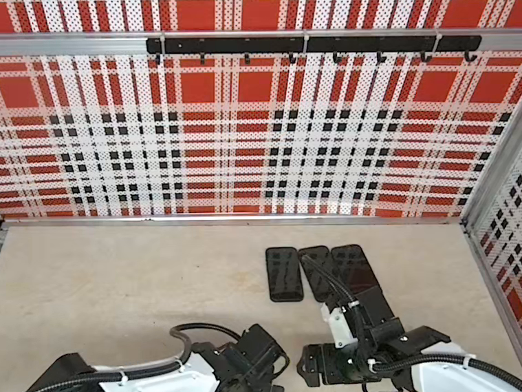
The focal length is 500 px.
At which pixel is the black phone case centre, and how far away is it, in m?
(283, 263), 1.131 m
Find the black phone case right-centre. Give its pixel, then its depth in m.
(321, 269), 1.121 m
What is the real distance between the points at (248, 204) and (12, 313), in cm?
61.3
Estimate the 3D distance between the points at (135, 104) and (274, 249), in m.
0.437
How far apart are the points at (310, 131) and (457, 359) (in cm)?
66.6
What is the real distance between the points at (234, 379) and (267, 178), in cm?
66.8
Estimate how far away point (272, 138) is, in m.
1.116
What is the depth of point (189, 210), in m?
1.282
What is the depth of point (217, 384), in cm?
64.0
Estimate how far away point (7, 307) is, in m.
1.076
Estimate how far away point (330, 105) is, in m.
1.048
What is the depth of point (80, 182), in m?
1.202
